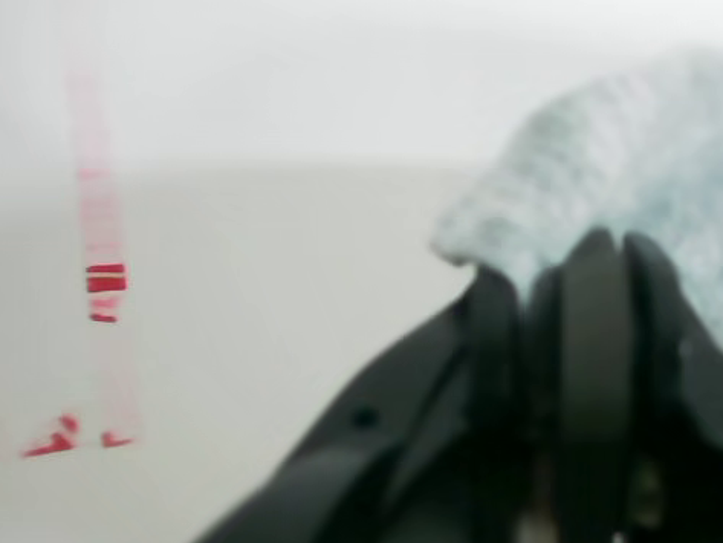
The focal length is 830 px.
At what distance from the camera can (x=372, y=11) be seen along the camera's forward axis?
20.5 cm

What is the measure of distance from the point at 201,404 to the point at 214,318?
0.019 metres

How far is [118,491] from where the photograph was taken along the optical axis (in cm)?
20.1

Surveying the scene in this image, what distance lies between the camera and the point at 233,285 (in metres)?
0.202

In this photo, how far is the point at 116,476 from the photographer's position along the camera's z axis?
0.202m

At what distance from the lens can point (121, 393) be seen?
20.5cm

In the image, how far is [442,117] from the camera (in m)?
0.194

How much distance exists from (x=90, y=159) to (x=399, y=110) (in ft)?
0.246

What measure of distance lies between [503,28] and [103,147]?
0.324ft

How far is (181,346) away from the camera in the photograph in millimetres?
203

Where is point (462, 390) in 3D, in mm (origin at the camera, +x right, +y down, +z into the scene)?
(11, 13, 91)

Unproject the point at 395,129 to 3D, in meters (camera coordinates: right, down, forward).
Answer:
(0.009, -0.032, 0.197)

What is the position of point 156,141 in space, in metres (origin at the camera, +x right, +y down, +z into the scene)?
(-0.045, -0.030, 0.215)

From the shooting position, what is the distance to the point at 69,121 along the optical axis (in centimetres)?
22.4

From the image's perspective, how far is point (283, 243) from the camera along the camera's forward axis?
0.200 m
